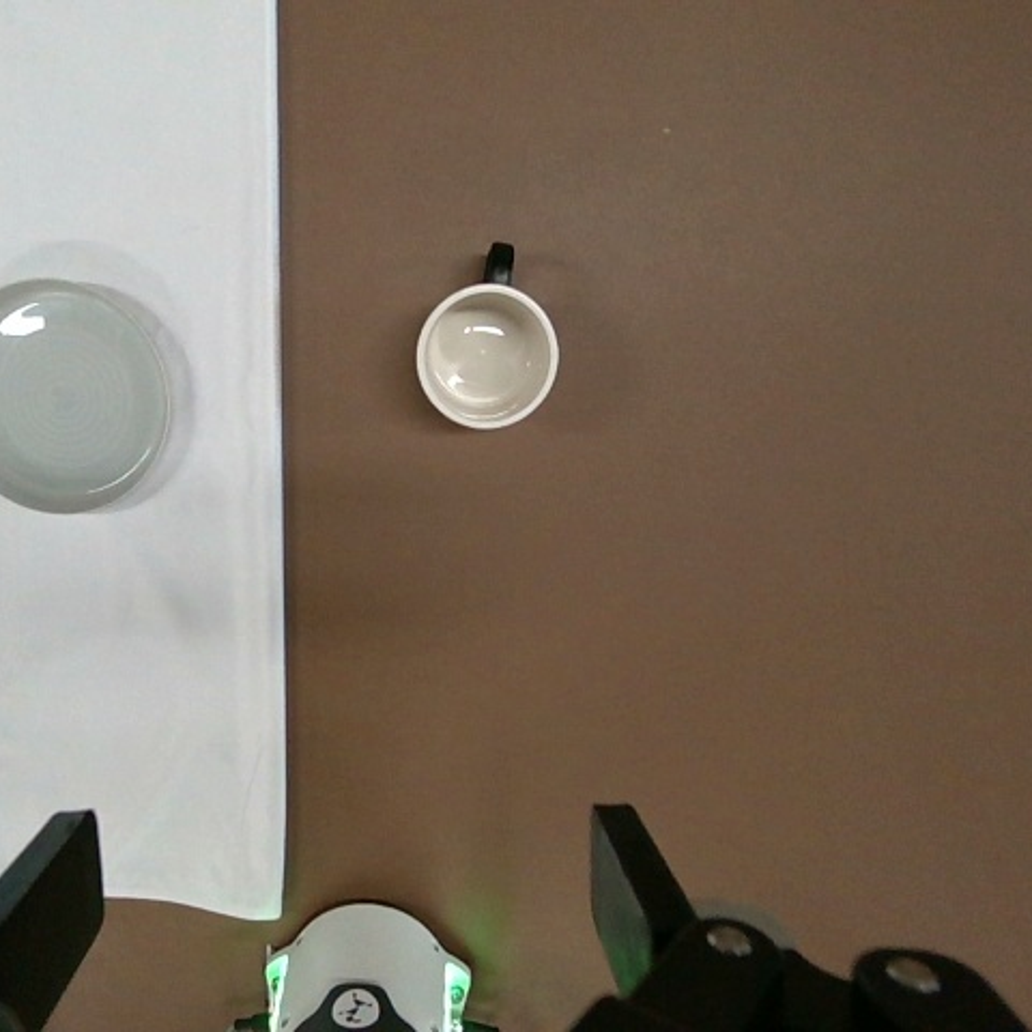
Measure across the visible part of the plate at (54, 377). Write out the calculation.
Actual span ≈ 18.1 cm
Edge pixels: (54, 280), (54, 510)
Span in pixels = 510 - 280 = 230 px
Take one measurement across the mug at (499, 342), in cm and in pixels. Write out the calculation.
Actual span ≈ 10.6 cm
Edge pixels: (438, 410), (535, 303)
Span in pixels = √((535 - 438)² + (410 - 303)²) = 144 px
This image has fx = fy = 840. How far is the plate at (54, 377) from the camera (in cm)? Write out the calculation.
Depth = focal length × actual span / span in pixels = 840 × 18.1 / 230 = 66.1 cm
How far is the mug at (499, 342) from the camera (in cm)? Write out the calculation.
Depth = focal length × actual span / span in pixels = 840 × 10.6 / 144 = 61.8 cm
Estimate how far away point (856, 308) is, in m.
0.62
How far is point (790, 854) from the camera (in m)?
0.71
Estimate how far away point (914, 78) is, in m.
0.58
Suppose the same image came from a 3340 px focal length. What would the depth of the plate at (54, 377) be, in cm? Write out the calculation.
Depth = focal length × actual span / span in pixels = 3340 × 18.1 / 230 = 262.8 cm
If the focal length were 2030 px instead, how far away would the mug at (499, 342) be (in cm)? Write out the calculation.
Depth = focal length × actual span / span in pixels = 2030 × 10.6 / 144 = 149.4 cm
